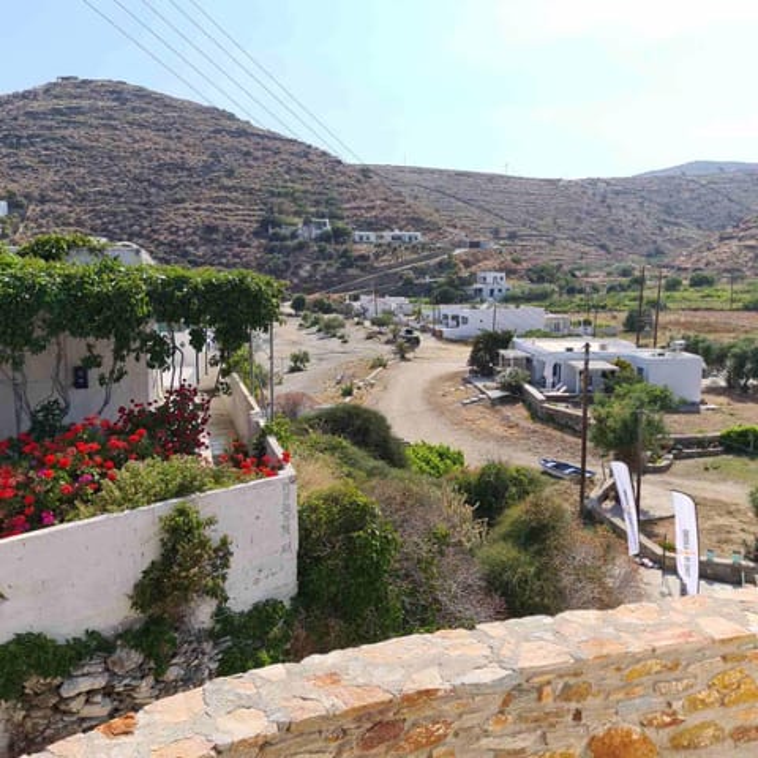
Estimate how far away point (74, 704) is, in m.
5.875
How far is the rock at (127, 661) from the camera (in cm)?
614.5
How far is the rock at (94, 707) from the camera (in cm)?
598.8
